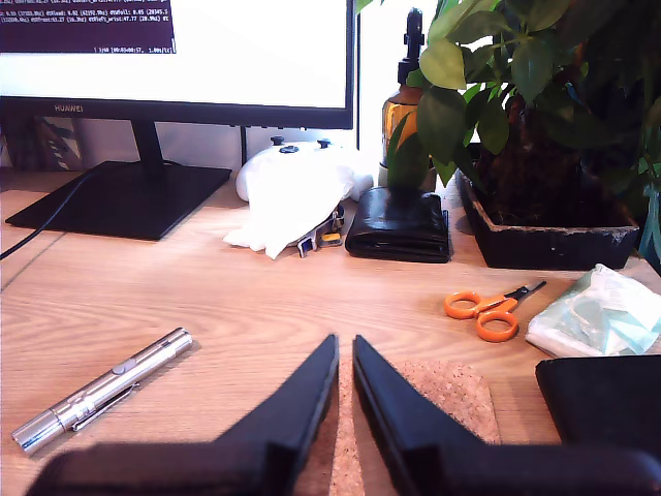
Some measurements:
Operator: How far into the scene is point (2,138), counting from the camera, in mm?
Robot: 622 mm
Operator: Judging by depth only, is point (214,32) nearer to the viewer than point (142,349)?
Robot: no
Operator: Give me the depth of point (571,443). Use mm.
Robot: 243 mm
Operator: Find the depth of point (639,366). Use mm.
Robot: 280 mm
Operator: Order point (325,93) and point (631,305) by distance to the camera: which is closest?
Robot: point (631,305)
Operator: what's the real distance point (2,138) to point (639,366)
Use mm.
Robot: 741 mm
